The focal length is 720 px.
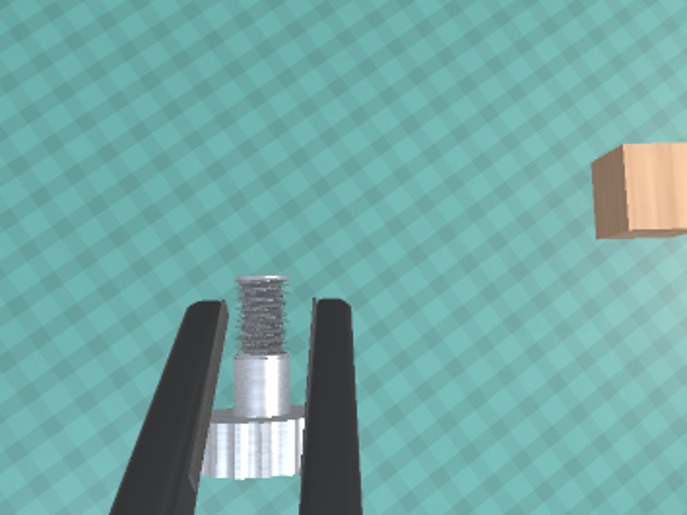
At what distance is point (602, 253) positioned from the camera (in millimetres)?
283

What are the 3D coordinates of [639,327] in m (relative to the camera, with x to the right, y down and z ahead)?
(0.119, 0.028, 0.281)

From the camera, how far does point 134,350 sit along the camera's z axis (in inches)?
10.95

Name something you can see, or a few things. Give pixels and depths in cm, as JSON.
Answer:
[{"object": "block", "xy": [651, 191], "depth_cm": 25.2}, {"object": "bolt", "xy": [259, 393], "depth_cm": 24.4}]

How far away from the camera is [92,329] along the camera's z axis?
0.279 m

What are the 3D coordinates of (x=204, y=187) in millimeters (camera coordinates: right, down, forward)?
(-53, -27, 283)

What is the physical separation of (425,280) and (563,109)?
0.091 m

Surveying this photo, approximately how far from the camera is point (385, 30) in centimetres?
29.0

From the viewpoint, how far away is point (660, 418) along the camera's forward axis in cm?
27.8

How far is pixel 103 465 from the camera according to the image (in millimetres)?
275

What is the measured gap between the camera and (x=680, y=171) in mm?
253

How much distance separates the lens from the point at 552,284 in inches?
11.11

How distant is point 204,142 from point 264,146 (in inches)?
0.92
